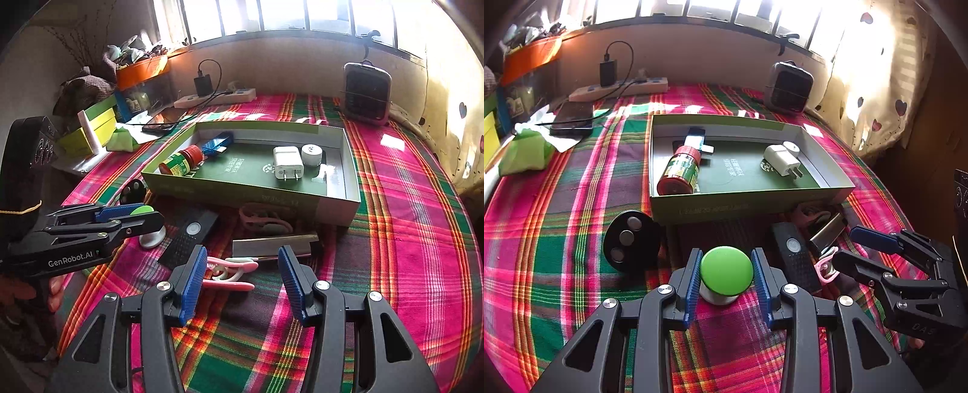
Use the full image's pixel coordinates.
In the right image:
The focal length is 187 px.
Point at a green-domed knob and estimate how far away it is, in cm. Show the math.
Location: (726, 272)
Edges: (699, 275), (753, 277)
Apparent size = sqrt((753 - 699)**2 + (277 - 275)**2) = 54 px
Actual size ~ 3.0 cm
Depth = focal length * actual size / apparent size = 187 * 3.0 / 54 = 10.4 cm
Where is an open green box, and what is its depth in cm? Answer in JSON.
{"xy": [750, 208], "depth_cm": 16.5}
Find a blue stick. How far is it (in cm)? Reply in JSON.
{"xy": [695, 136], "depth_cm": 22.0}
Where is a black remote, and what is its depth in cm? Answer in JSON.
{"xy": [795, 257], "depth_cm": 13.4}
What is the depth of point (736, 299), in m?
0.125
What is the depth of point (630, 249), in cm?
11.6
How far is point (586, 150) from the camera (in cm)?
19.1
